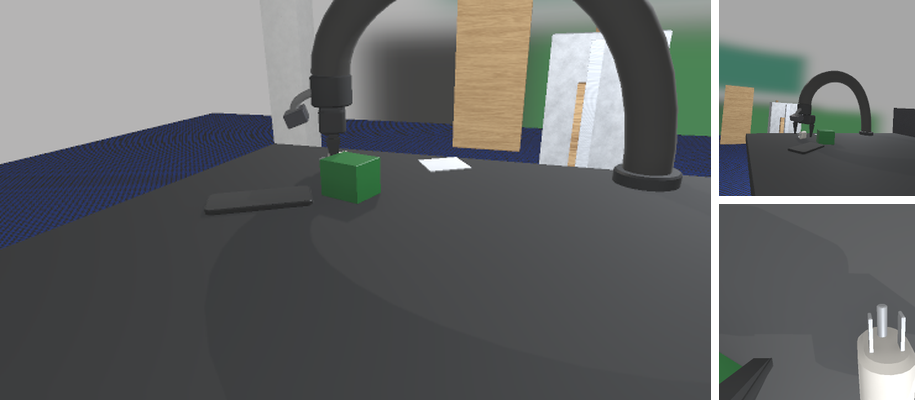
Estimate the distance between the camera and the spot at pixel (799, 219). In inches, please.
Approx. 3.5 inches
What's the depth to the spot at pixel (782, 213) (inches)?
Approx. 3.5 inches
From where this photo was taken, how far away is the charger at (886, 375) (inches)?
Approx. 2.5 inches
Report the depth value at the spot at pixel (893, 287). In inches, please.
Approx. 3.5 inches
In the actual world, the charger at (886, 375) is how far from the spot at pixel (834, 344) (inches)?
Approx. 1.7 inches
